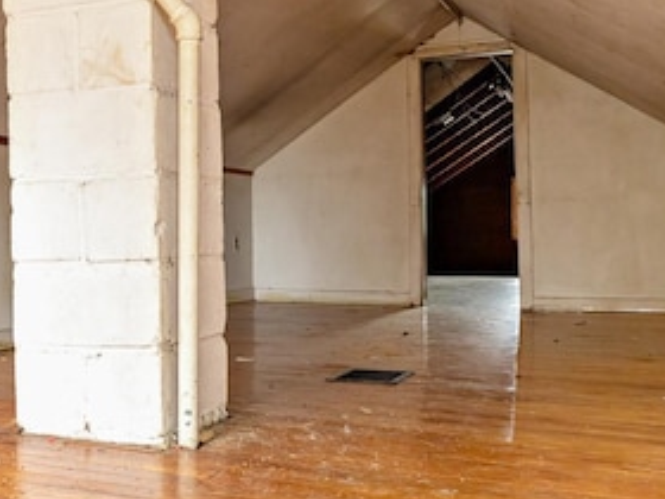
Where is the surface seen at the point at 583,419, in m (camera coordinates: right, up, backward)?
(0.85, -0.58, -3.27)

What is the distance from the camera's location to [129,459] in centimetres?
255

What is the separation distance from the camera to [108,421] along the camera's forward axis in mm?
2731

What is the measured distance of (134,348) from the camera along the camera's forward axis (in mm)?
2701

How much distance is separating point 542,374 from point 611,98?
12.8 ft

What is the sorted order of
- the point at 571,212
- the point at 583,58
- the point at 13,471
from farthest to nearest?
the point at 571,212
the point at 583,58
the point at 13,471

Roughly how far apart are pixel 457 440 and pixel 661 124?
208 inches

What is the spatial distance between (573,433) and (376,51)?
4.98 metres

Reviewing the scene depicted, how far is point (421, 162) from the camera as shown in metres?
8.01

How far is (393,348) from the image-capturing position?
5.11 meters

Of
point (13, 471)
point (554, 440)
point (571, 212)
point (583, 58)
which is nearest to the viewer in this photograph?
point (13, 471)

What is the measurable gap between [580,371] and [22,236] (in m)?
2.71

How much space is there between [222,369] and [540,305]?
16.6 feet

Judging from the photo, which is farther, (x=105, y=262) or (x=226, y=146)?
(x=226, y=146)

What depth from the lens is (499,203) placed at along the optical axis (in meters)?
14.6

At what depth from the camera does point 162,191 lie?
2686mm

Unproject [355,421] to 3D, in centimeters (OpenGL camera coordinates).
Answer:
(6, -59, -312)

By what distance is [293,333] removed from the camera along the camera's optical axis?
18.9 ft

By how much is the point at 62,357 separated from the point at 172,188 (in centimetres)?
66

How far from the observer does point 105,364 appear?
2733mm

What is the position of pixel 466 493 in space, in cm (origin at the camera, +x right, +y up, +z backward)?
(32, -60, -233)

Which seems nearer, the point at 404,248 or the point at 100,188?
the point at 100,188

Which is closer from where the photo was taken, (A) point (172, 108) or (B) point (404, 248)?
(A) point (172, 108)
